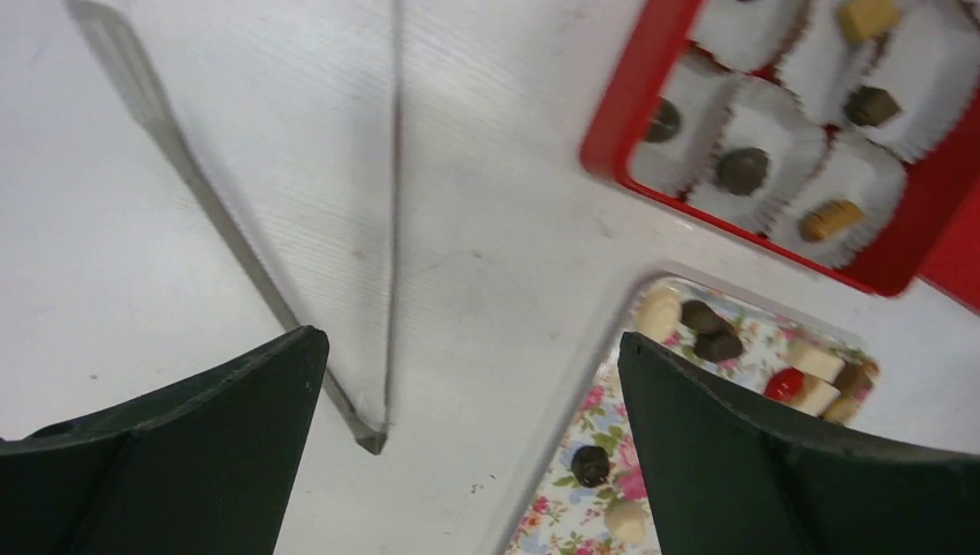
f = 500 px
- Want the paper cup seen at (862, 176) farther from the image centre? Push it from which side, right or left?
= left
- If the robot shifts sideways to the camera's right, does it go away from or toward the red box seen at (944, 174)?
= toward
